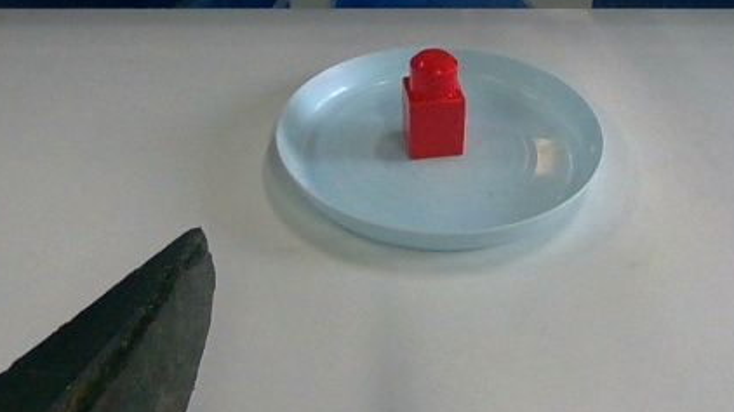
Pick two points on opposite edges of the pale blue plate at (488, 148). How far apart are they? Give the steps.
True size ≈ 18.0 cm
Opposite edges: (277, 154), (604, 145)
Size in the image = √((604 - 277)² + (154 - 145)²) = 327 px
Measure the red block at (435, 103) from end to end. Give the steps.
True size ≈ 6.2 cm
Opposite edges: (433, 47), (437, 157)
Size in the image = √((437 - 433)² + (157 - 47)²) = 110 px
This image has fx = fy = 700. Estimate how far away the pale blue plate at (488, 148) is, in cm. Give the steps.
Distance = focal length · true size / size in the image = 700 · 18.0 / 327 = 38.5 cm
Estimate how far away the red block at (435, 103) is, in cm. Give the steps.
Distance = focal length · true size / size in the image = 700 · 6.2 / 110 = 39.5 cm
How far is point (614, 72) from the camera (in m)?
0.506
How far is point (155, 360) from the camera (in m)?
0.081
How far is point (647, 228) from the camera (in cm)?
36.2
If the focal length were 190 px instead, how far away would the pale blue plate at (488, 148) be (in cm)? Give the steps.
Distance = focal length · true size / size in the image = 190 · 18.0 / 327 = 10.5 cm
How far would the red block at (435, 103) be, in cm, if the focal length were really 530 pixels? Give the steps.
Distance = focal length · true size / size in the image = 530 · 6.2 / 110 = 29.9 cm
